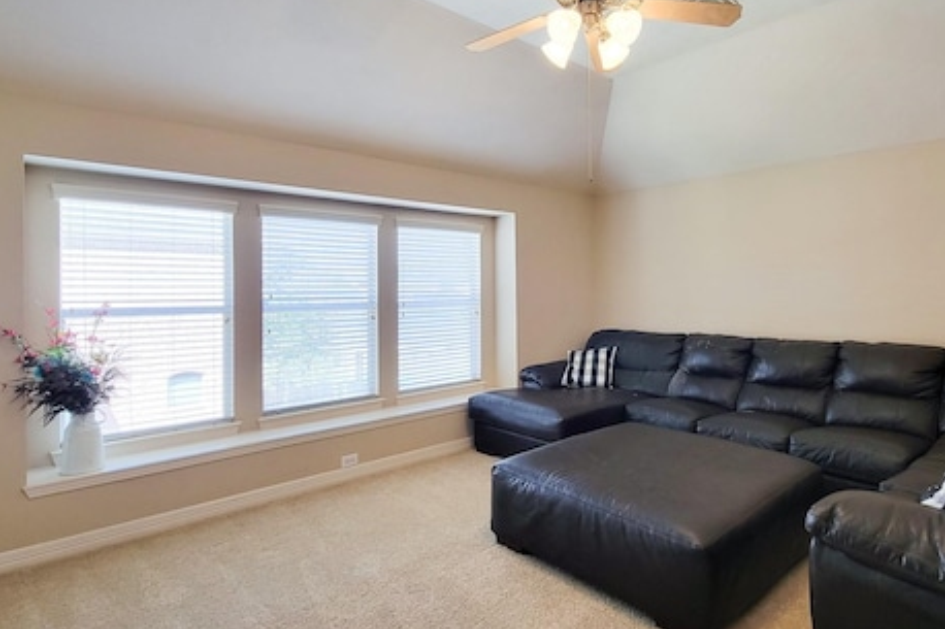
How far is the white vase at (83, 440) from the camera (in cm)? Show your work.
Endpoints: (79, 414), (79, 475)
Physical size ~ 32.2 cm
Size in the image = 475 - 414 = 61 px
Focal length ~ 530 px
Depth = focal length * physical size / size in the image = 530 * 32.2 / 61 = 279.8 cm
